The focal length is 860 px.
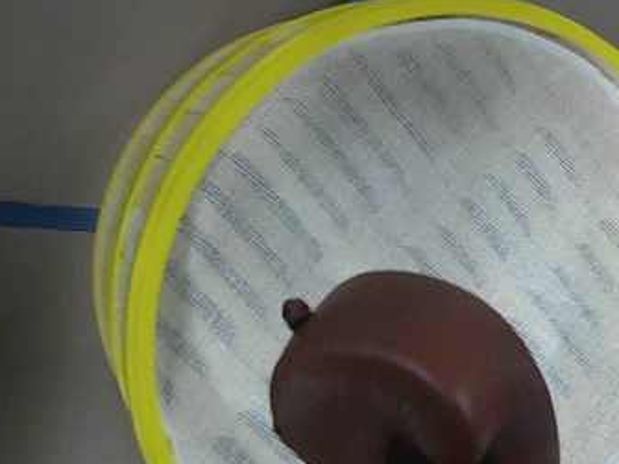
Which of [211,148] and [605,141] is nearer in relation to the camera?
[211,148]

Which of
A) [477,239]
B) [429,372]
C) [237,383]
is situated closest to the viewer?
[429,372]

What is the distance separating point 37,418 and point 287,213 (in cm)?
15.7

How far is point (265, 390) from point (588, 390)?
0.454 ft

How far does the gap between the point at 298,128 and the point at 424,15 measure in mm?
56

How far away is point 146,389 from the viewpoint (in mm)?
259

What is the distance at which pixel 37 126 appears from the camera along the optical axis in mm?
355

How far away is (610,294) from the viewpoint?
1.126 ft

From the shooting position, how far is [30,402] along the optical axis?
37.1 centimetres

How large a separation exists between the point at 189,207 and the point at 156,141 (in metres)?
0.04

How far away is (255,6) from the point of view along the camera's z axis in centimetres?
37.4

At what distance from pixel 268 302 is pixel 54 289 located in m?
0.12

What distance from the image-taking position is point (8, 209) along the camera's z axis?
356 millimetres

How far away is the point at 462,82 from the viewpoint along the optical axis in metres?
0.30

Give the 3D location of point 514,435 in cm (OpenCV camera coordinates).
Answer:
(3.6, 3.5, 14.8)

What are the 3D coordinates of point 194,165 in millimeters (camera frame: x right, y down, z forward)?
(-33, -19, 252)

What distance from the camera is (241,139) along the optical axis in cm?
27.8

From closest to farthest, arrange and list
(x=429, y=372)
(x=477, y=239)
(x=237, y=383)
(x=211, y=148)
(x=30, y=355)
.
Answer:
1. (x=429, y=372)
2. (x=211, y=148)
3. (x=237, y=383)
4. (x=477, y=239)
5. (x=30, y=355)

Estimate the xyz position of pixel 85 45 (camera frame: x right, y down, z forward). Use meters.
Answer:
(-0.091, -0.076, 0.355)

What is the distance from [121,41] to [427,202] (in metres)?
0.15

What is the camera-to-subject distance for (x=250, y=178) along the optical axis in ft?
0.93

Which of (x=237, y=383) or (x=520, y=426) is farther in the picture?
(x=237, y=383)

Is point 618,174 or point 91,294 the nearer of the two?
point 618,174
